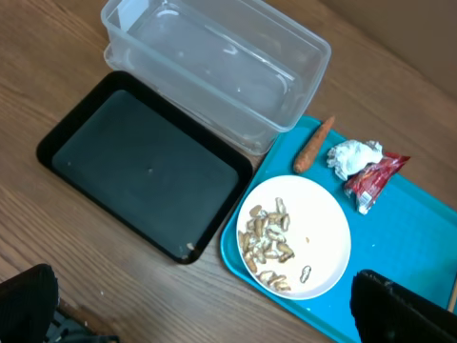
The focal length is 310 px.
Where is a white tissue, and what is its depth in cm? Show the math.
Pixel: (351, 155)
Edges: (333, 167), (377, 143)
Size in the image = sqrt((377 - 333)^2 + (167 - 143)^2) = 50 px
Actual size ≈ 8.7 cm
Distance from the camera = focal length * actual size / size in the image = 310 * 8.7 / 50 = 53.9 cm
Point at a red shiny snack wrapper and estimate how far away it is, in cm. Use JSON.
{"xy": [367, 184], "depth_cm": 51.4}
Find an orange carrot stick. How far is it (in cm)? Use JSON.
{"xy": [305, 160], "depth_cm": 50.5}
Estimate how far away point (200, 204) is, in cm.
47.4
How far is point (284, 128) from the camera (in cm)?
42.5
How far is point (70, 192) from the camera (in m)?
0.444
